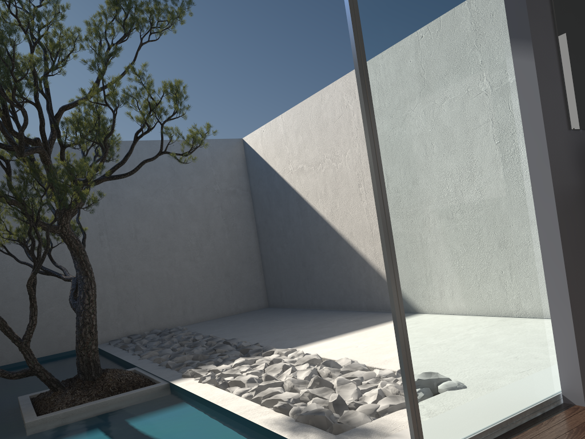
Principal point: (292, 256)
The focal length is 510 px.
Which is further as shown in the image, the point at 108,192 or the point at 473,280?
the point at 108,192

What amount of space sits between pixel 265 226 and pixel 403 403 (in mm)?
5543

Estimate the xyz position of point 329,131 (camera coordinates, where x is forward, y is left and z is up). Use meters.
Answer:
(6.19, -0.45, 1.52)

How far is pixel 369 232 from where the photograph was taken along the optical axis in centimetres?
582

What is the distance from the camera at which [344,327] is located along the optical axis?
519 cm

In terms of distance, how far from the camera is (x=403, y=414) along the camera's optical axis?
2451mm

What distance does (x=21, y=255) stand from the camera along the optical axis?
6.41 m

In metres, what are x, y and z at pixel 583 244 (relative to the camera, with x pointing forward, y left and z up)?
(2.27, -1.31, 0.05)

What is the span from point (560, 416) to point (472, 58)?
1561mm

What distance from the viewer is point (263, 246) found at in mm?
8047

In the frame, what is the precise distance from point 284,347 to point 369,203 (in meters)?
2.06

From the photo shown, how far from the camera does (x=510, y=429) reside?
209 centimetres

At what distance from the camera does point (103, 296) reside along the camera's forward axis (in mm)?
6886

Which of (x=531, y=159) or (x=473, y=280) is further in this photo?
(x=531, y=159)

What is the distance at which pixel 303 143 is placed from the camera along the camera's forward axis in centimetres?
671

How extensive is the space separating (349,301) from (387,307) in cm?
70

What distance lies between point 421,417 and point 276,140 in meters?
5.89

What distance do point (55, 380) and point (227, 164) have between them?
481 centimetres

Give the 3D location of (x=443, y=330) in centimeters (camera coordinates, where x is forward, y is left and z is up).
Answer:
(194, -58, -28)

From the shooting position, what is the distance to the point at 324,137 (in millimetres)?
6301

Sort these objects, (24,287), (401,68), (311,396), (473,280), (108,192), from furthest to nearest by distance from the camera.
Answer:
(108,192)
(24,287)
(311,396)
(473,280)
(401,68)

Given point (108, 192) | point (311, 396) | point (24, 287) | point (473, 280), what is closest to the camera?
point (473, 280)

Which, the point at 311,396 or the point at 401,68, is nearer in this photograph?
the point at 401,68
